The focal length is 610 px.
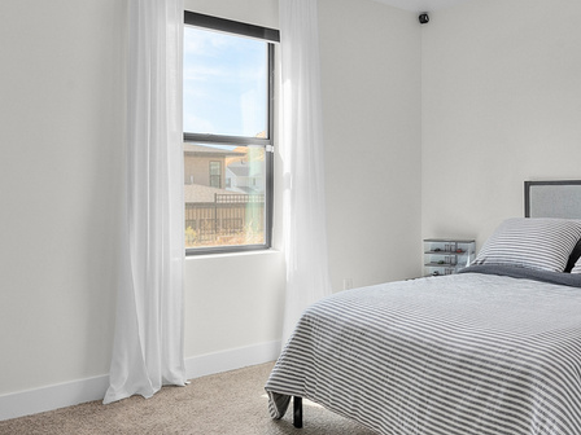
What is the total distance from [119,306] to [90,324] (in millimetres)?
175

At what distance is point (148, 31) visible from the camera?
346 cm

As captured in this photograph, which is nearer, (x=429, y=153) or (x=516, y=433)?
(x=516, y=433)

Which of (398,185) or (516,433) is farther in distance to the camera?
(398,185)

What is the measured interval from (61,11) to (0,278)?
1.41 meters

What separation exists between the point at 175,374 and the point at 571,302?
219 cm

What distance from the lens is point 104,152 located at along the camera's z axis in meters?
3.46

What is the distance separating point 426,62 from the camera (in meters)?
4.91

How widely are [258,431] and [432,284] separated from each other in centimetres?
112

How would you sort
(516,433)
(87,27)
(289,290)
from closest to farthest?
(516,433) < (87,27) < (289,290)

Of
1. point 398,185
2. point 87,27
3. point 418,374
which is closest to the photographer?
point 418,374

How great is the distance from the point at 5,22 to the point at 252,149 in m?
1.59

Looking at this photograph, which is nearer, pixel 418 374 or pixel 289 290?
pixel 418 374

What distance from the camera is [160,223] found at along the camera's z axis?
350 cm

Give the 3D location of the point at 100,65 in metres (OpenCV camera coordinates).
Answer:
(-1.02, -0.84, 3.44)

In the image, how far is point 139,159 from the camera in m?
3.44

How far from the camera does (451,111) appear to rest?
4711 mm

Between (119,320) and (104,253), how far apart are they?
38 cm

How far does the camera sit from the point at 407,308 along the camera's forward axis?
258cm

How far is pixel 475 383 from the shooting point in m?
2.00

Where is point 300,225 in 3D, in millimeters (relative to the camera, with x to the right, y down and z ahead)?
(82, 49, 4091)

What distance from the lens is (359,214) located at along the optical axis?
458 centimetres

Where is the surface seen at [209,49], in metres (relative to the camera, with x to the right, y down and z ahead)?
(-0.50, -1.08, 3.92)
